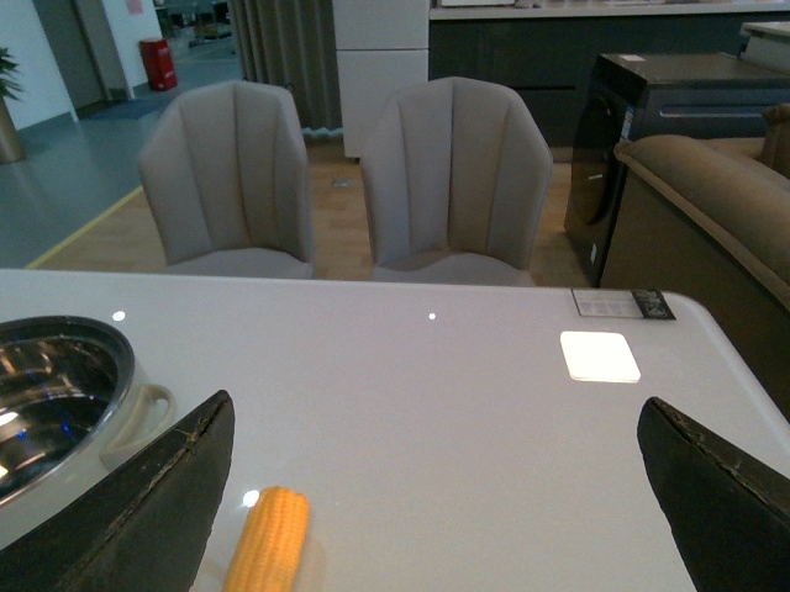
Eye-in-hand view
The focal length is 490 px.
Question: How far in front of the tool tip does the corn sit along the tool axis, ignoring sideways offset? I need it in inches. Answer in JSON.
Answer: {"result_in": 5.4}

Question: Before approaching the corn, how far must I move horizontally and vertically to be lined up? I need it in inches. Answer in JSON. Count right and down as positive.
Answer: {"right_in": -4.1, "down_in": 11.0}

